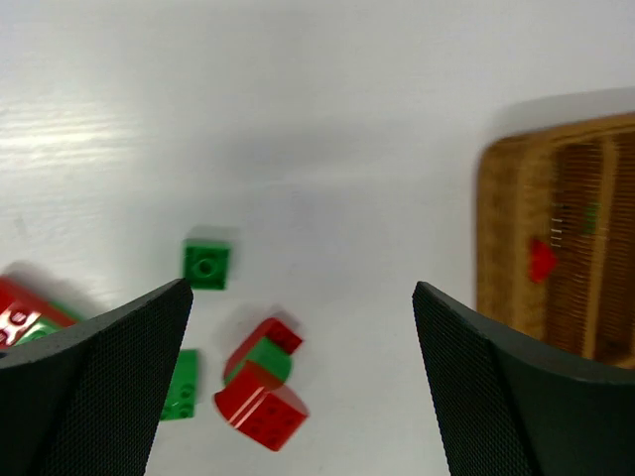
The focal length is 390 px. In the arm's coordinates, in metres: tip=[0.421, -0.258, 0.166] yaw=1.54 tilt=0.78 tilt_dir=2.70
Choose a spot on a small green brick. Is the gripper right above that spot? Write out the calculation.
Small green brick: at (265, 354)
Where the gripper would land: (233, 228)
Error right in the image: about 0.016 m
Error up in the image: about -0.092 m
Image right, in the arm's axes = (cos(yaw), sin(yaw)) = (cos(1.54), sin(1.54)) = (0.031, 1.000)
Image up, in the arm's axes = (-sin(yaw), cos(yaw)) = (-1.000, 0.031)
Move = error right * image right + error up * image up = 0.016 * (0.031, 1.000) + (-0.092) * (-1.000, 0.031) = (0.092, 0.013) m
Target = tip + move = (0.421, -0.258) + (0.092, 0.013) = (0.513, -0.245) m
Length of the move = sqrt(0.092^2 + 0.013^2) = 0.093 m
Lined up (within 0.02 m)? 0.093 >= 0.02, so no
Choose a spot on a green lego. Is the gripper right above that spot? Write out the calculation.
Green lego: at (180, 404)
Where the gripper would land: (233, 228)
Error right in the image: about -0.046 m
Error up in the image: about -0.126 m
Image right, in the arm's axes = (cos(yaw), sin(yaw)) = (cos(1.54), sin(1.54)) = (0.031, 1.000)
Image up, in the arm's axes = (-sin(yaw), cos(yaw)) = (-1.000, 0.031)
Move = error right * image right + error up * image up = -0.046 * (0.031, 1.000) + (-0.126) * (-1.000, 0.031) = (0.125, -0.050) m
Target = tip + move = (0.421, -0.258) + (0.125, -0.050) = (0.546, -0.308) m
Length of the move = sqrt(0.125^2 + (-0.050)^2) = 0.135 m
Lined up (within 0.02 m)? 0.135 >= 0.02, so no
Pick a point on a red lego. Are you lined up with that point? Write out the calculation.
Red lego: at (261, 407)
Where the gripper would land: (233, 228)
Error right in the image: about 0.002 m
Error up in the image: about -0.106 m
Image right, in the arm's axes = (cos(yaw), sin(yaw)) = (cos(1.54), sin(1.54)) = (0.031, 1.000)
Image up, in the arm's axes = (-sin(yaw), cos(yaw)) = (-1.000, 0.031)
Move = error right * image right + error up * image up = 0.002 * (0.031, 1.000) + (-0.106) * (-1.000, 0.031) = (0.106, -0.001) m
Target = tip + move = (0.421, -0.258) + (0.106, -0.001) = (0.527, -0.259) m
Length of the move = sqrt(0.106^2 + (-0.001)^2) = 0.106 m
Lined up (within 0.02 m)? 0.106 >= 0.02, so no
